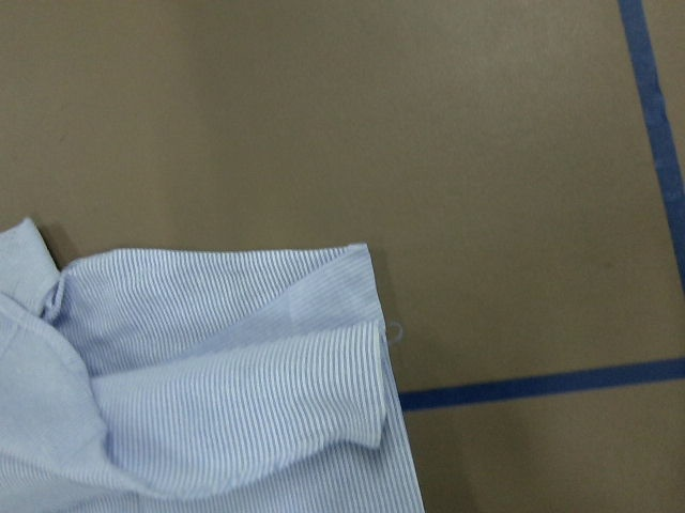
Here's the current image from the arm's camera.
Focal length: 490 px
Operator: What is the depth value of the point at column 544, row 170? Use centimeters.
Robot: 24.0 cm
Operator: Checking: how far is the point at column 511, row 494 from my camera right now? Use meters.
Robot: 0.236 m
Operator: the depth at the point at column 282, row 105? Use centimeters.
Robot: 27.2 cm
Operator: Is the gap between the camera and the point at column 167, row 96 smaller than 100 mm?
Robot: no
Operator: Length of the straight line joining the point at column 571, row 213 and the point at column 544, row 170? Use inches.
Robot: 1.0 in
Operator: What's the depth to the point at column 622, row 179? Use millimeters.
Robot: 232 mm
